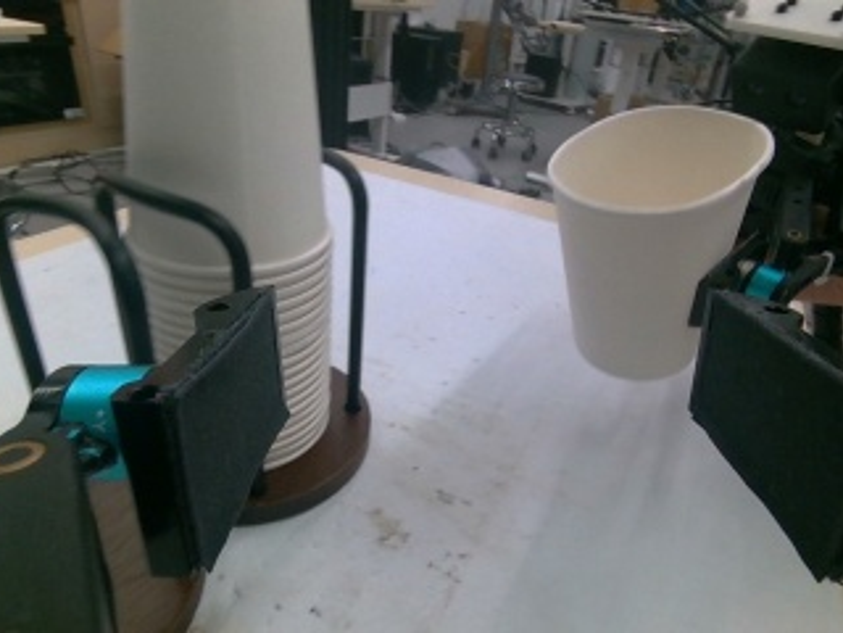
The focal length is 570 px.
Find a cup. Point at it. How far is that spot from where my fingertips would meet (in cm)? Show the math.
Where the fingertips would meet: pixel (486, 354), depth ≈ 11.4 cm
Cup: pixel (657, 170), depth ≈ 23.1 cm
Forward = object depth − fingertip depth = 23.1 − 11.4 = 11.7 cm
Right of the fingertips ≈ 7.9 cm
Down from the fingertips ≈ -6.7 cm
Total distance = √(forward² + right² + down²) = √(11.7² + 7.9² + (-6.7)²) = 15.6 cm
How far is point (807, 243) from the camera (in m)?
0.214
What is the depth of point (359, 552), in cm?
22.5
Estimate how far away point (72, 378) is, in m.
0.079
